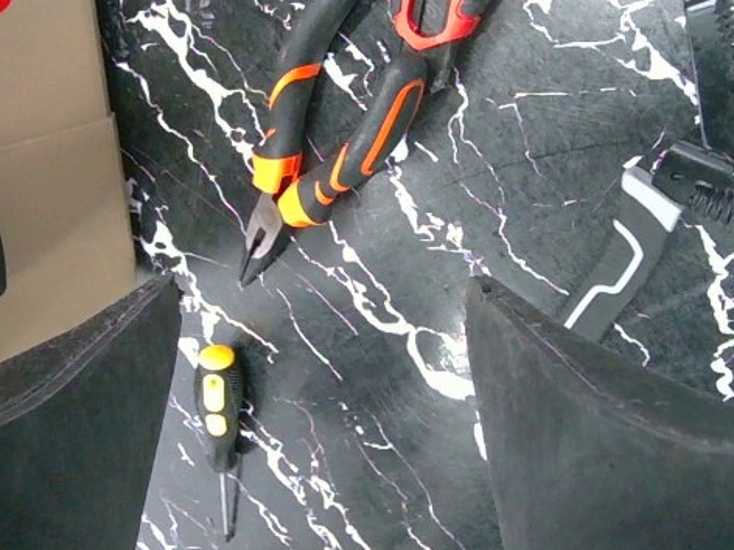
Query: Is the screwdriver at pixel (220, 384) still farther away than 20 centimeters along the line the tool tip is pointing? True or false?
Result: false
Query: Does the screwdriver at pixel (220, 384) appear on the left or right relative to the tool tip? Answer in a sentence.
Result: I'm going with left.
